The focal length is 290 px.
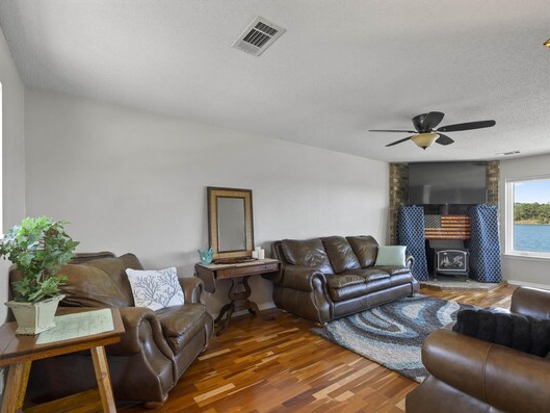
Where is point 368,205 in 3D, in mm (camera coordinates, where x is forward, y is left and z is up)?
(5442, -1831, 19)

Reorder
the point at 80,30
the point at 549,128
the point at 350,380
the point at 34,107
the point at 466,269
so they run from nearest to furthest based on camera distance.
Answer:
the point at 80,30
the point at 350,380
the point at 34,107
the point at 549,128
the point at 466,269

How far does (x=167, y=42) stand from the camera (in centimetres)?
193

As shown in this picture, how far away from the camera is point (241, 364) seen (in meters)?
2.47

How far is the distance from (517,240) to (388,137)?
3766 millimetres

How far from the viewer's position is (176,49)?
201 centimetres

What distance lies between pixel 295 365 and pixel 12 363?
186 cm

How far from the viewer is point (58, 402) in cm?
198

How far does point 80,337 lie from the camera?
143 centimetres

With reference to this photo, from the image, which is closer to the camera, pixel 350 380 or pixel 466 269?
pixel 350 380

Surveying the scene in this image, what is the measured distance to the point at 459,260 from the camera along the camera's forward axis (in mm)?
5285

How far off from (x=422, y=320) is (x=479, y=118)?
2.44 m

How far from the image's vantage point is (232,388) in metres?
2.13

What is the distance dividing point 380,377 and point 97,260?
254 cm

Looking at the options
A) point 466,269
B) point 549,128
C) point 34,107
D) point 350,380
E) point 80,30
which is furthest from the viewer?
point 466,269

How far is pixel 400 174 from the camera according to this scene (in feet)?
19.3

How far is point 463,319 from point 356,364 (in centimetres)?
132

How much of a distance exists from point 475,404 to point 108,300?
2362 millimetres

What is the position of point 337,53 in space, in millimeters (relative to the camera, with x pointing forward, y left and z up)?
(1962, -436, 1050)

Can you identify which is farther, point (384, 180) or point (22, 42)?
point (384, 180)

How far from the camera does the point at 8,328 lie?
1594 mm

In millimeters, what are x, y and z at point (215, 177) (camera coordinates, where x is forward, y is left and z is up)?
(3702, 734, 366)
